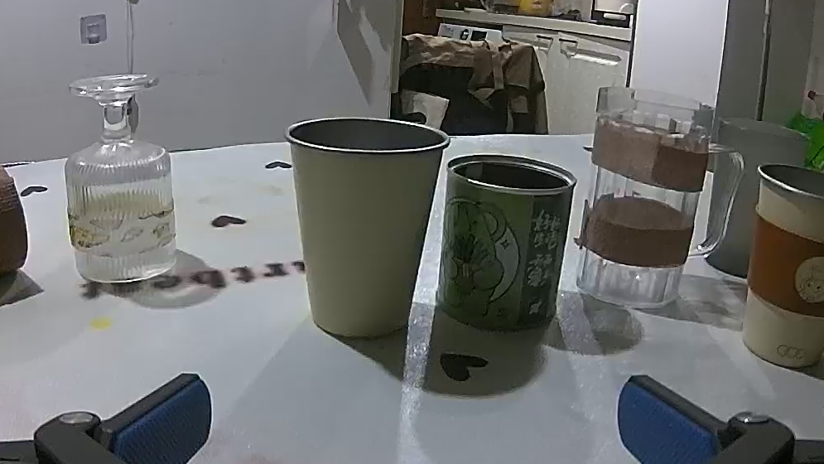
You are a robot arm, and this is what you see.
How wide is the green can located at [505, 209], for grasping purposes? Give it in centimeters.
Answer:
about 6.6cm
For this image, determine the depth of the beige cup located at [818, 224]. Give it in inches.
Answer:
about 10.4in
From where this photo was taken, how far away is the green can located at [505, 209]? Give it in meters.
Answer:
about 0.311m
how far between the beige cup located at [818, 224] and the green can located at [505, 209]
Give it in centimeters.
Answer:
about 16.5cm
